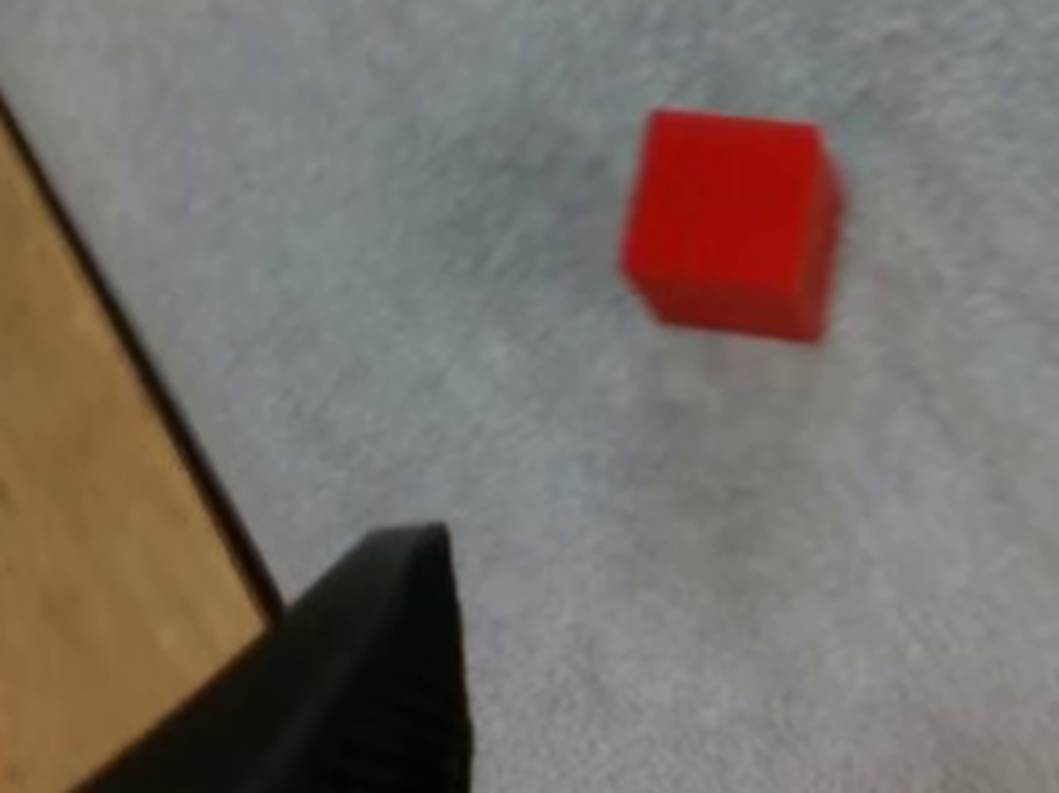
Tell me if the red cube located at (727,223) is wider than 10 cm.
no

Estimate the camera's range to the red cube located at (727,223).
Roughly 0.362 m.

